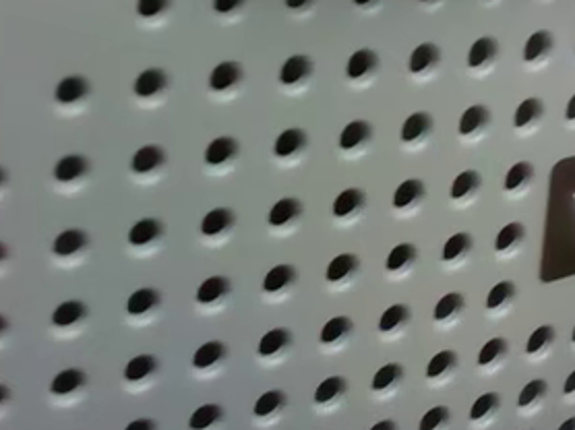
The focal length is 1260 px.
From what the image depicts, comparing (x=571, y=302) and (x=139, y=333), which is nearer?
(x=139, y=333)

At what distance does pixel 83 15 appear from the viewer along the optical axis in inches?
5.65

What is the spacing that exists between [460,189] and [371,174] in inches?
0.73

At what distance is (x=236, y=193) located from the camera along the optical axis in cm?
16.5

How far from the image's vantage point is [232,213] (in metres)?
0.166

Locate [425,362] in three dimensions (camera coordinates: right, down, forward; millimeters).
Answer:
(21, 23, 196)

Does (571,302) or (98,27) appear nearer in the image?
(98,27)

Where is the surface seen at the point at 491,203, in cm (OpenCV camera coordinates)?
(3.0, -0.2, 19.0)

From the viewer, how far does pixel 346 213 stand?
17.9cm

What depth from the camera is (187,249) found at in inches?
6.48

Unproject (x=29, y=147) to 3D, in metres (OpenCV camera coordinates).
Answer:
(-0.030, -0.008, 0.147)

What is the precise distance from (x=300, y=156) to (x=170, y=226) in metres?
0.020

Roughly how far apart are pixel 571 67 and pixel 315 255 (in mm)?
48

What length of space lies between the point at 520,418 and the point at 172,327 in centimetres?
7.3

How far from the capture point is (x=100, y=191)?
0.154 metres

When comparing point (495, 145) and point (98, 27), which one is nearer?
point (98, 27)

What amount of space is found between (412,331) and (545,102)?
0.040 meters

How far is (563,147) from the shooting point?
0.634 feet

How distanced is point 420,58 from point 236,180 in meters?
0.032

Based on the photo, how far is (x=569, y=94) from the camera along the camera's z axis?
0.190m

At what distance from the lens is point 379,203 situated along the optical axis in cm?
17.8
